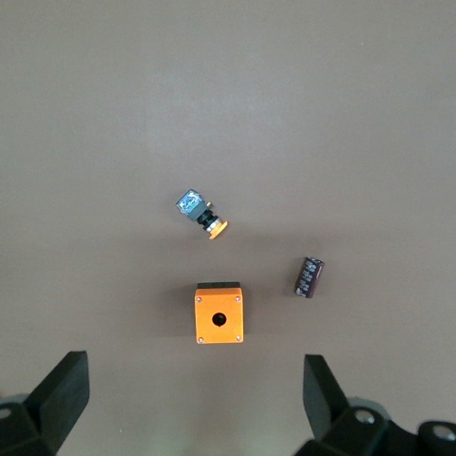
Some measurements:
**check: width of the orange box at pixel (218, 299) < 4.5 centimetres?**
no

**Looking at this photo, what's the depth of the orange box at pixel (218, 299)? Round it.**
approximately 55 centimetres

